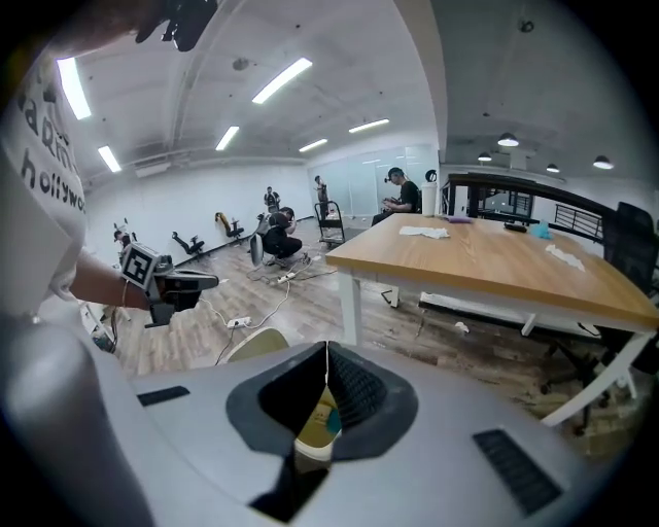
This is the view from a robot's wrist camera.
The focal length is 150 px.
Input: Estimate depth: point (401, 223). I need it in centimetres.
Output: 68.6 centimetres or so.
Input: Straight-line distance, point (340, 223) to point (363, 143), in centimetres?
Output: Straight line: 437.3 centimetres.
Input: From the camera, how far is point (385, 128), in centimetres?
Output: Point (385, 128) sits about 392.9 centimetres away.
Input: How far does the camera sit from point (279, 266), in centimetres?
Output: Close to 243.4 centimetres.
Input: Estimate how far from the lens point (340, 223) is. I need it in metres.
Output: 2.379 metres.
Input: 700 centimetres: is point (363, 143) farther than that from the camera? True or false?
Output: false
